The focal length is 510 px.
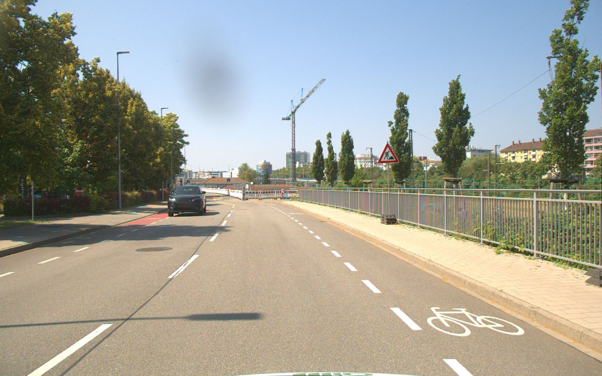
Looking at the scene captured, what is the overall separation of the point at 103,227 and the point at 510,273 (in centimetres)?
1665

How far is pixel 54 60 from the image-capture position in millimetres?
19598

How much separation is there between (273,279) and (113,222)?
17.3 metres

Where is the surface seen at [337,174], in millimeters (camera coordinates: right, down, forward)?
(2937, -878, 46548)

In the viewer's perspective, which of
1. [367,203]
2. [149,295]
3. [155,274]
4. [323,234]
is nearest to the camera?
[149,295]

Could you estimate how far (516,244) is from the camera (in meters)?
10.5

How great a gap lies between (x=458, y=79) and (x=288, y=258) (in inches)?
434

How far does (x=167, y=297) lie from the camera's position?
702 centimetres

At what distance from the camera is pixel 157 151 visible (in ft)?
182

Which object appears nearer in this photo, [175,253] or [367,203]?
[175,253]

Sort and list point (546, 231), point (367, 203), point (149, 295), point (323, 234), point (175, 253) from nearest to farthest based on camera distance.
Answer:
point (149, 295) < point (546, 231) < point (175, 253) < point (323, 234) < point (367, 203)

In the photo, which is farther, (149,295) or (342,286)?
(342,286)

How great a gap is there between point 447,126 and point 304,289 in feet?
41.5

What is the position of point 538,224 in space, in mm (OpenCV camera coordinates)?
(4577, 742, 9959)

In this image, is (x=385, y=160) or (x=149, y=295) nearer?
(x=149, y=295)

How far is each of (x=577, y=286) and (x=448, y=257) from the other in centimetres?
326

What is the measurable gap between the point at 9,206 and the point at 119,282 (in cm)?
2399

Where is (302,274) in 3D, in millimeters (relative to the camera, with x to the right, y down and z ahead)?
(-61, 1509, 8985)

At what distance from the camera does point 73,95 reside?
3200 centimetres

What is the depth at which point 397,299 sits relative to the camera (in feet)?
23.0

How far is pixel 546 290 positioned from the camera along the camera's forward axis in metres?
6.96

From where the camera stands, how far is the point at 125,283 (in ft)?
26.8

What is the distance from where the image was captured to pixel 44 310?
6.43m
